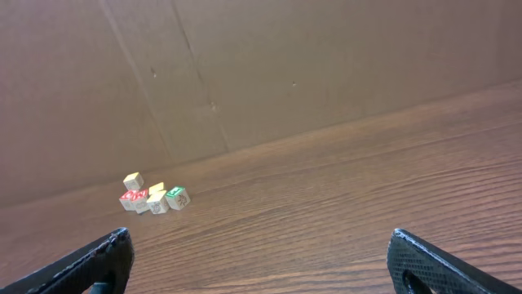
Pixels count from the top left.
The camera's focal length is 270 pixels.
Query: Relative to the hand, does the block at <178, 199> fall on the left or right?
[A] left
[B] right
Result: A
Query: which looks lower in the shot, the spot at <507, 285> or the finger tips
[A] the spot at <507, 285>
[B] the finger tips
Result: A
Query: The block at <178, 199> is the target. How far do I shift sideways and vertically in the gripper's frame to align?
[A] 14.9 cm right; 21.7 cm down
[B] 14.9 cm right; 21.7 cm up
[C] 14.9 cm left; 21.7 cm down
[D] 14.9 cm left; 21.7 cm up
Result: C
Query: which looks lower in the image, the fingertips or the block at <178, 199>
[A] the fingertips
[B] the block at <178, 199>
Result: A
